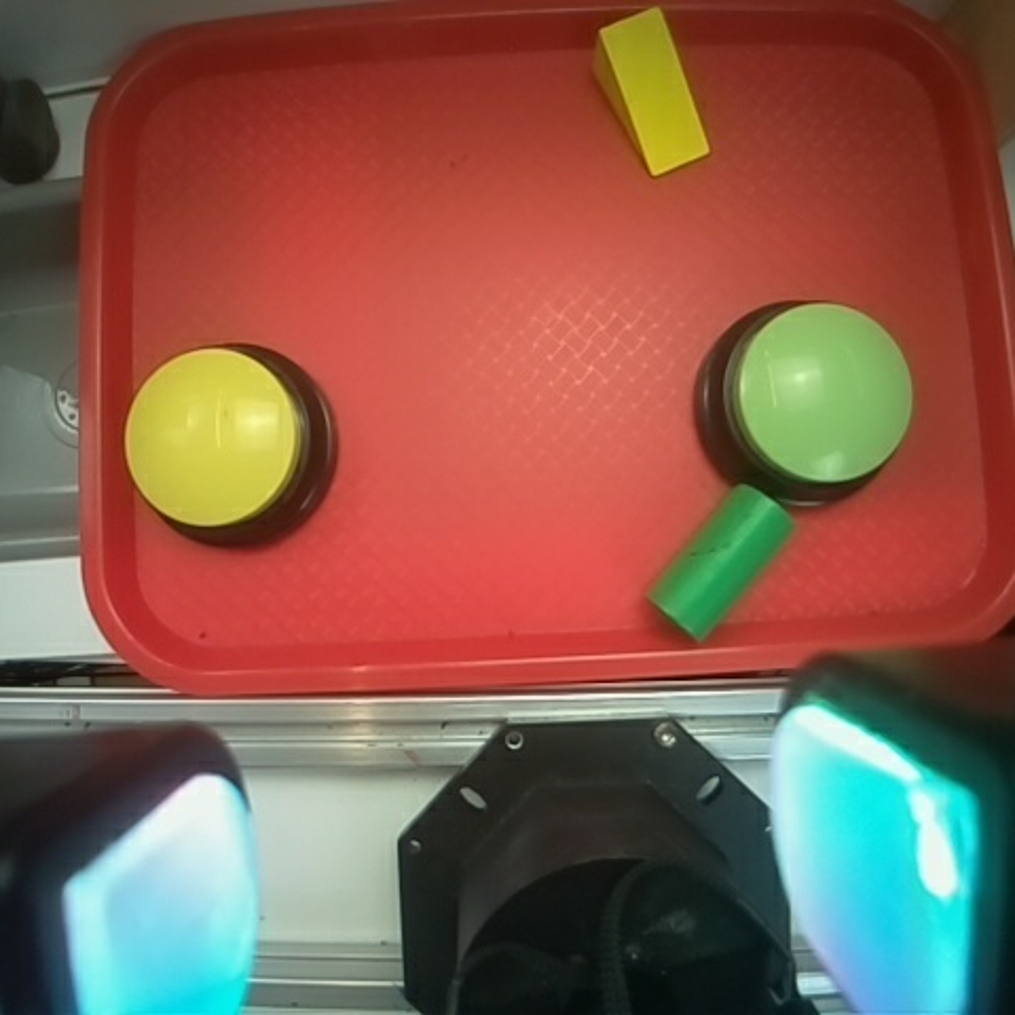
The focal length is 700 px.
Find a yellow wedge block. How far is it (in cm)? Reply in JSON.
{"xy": [654, 89], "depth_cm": 30.2}
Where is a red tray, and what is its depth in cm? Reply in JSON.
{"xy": [472, 278], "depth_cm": 31.0}
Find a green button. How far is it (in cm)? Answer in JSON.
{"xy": [819, 394], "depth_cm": 27.2}
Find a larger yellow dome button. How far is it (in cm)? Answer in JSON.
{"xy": [218, 438], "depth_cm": 27.3}
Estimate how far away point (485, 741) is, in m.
0.291
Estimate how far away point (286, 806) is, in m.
0.292
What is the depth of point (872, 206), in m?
0.312
